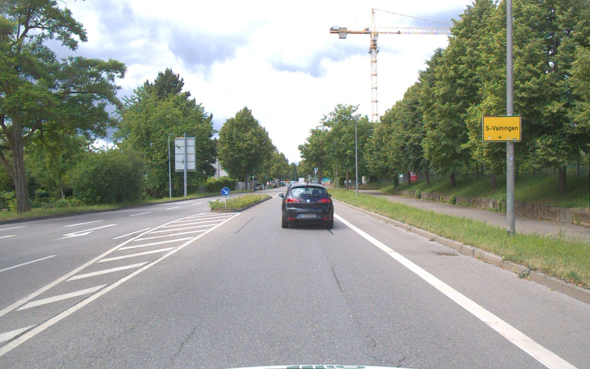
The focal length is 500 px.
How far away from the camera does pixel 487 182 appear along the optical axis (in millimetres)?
36033

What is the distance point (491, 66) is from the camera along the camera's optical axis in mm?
25267

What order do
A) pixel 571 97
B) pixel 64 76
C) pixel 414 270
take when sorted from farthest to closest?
pixel 64 76
pixel 571 97
pixel 414 270

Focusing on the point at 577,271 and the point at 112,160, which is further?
the point at 112,160

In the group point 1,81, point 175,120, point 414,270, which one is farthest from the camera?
point 175,120

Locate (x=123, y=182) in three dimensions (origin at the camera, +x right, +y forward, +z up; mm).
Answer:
(-11751, 33147, -51)

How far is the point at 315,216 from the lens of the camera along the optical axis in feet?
50.5

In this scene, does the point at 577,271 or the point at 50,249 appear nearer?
the point at 577,271

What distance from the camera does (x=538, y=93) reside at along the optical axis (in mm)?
22984

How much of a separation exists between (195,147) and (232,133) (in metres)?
26.2

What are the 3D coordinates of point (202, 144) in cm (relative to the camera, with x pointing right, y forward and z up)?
(-1191, 6047, 426)

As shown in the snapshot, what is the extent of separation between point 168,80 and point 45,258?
5704 centimetres

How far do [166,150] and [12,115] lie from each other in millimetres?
33040

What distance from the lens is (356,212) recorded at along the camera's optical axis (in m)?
24.2

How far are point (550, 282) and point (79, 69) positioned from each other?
78.2 feet

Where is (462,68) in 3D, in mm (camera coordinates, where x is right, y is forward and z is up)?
(10316, 31442, 6813)

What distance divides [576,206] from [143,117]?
48.8 meters

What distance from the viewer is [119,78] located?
27040 millimetres

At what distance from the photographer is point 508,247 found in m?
9.40

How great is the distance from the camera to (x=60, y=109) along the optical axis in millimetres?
24460

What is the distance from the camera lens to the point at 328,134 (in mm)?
63709

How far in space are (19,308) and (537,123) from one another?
77.8ft
